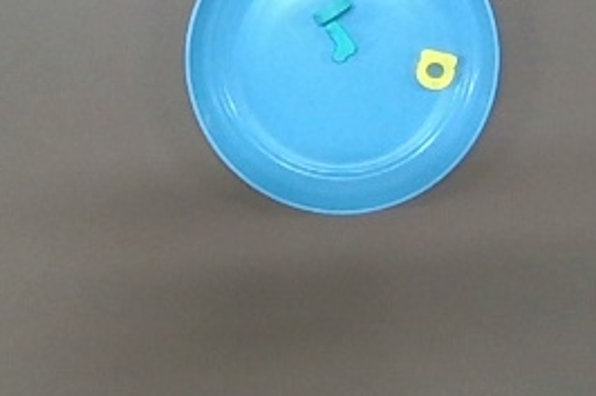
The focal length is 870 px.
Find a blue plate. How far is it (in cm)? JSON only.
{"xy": [341, 48], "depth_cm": 56.4}
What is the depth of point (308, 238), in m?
0.591
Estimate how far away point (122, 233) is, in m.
0.595
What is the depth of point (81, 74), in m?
0.581
